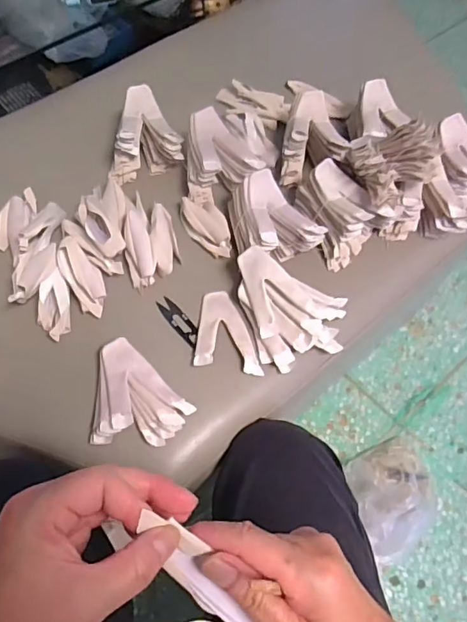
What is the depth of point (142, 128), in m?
0.707
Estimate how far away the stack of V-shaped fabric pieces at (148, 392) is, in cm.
57.0
